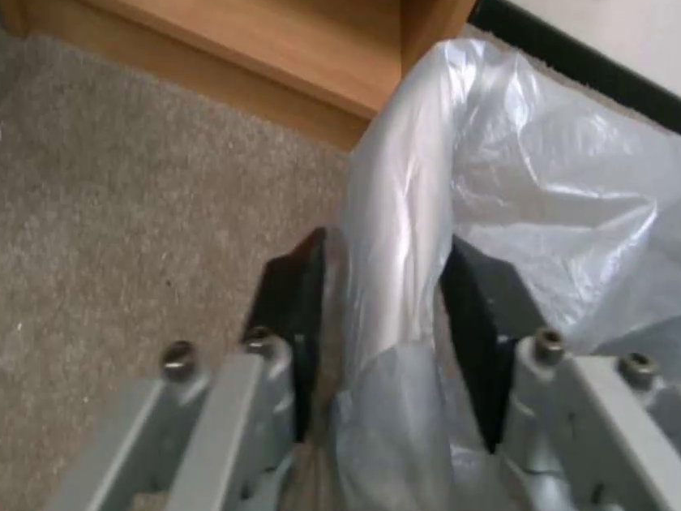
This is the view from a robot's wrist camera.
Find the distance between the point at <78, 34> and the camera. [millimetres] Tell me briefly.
The point at <78, 34> is at a depth of 384 millimeters.
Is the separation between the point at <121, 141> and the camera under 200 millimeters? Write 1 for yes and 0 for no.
0
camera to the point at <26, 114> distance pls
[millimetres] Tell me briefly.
The point at <26, 114> lies at roughly 358 millimeters from the camera.
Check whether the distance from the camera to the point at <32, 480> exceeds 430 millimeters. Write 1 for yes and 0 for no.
0
